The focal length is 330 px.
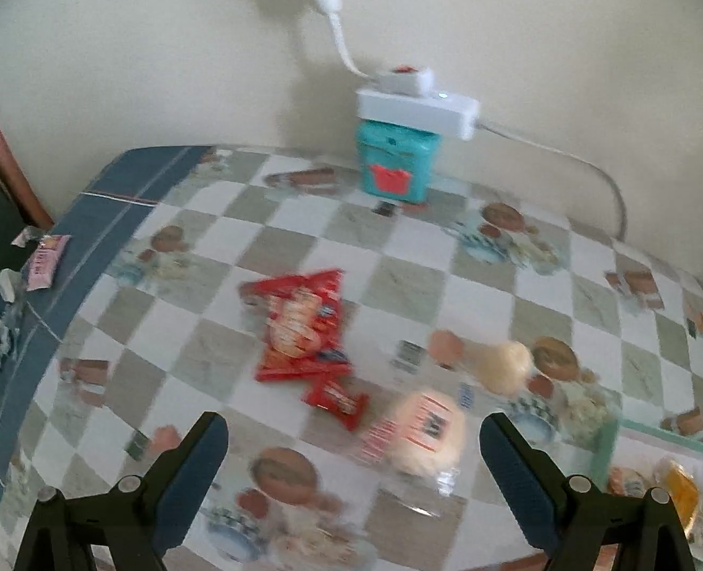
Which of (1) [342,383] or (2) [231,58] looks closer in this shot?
(1) [342,383]

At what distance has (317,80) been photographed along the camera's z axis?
344mm

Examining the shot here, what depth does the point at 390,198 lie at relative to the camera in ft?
1.20

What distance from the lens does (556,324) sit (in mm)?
262

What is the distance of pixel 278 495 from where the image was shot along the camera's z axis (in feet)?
0.63

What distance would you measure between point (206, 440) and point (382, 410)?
163 millimetres

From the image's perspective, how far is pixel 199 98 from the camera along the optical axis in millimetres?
409

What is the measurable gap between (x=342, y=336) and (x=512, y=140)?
0.29 meters

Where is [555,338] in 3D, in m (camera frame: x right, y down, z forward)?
(0.186, 0.043, 0.254)

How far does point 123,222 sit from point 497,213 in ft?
1.62

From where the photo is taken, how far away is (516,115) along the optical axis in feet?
0.95

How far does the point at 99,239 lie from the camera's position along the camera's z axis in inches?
14.53

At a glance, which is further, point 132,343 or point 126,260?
point 126,260

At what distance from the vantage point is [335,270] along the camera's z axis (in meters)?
0.26

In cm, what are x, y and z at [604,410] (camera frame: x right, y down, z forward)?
(22.5, 10.2, 20.9)

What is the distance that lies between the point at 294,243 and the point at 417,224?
13.0cm

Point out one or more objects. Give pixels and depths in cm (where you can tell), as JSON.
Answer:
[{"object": "pink wrapper", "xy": [47, 260]}, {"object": "big red snack pack", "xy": [300, 327], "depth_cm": 23.3}, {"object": "wrapped round bun", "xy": [425, 434], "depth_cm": 17.7}, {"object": "white power strip", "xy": [417, 103], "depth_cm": 26.6}, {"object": "teal box", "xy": [396, 165], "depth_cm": 31.6}, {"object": "small red pack", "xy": [335, 399], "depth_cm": 21.9}]

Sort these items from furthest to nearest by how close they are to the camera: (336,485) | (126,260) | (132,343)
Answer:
(126,260) → (132,343) → (336,485)
